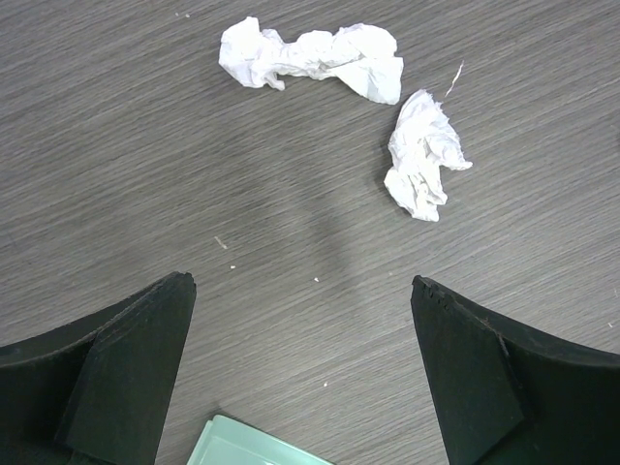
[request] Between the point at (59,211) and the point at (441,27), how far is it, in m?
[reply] approximately 0.273 meters
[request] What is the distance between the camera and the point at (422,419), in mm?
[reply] approximately 263 millimeters
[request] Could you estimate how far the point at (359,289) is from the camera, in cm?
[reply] approximately 25.4 centimeters
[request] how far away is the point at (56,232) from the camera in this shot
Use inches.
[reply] approximately 9.6 inches
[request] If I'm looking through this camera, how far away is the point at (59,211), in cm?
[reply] approximately 24.2 centimeters
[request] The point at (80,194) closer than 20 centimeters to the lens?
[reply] nope
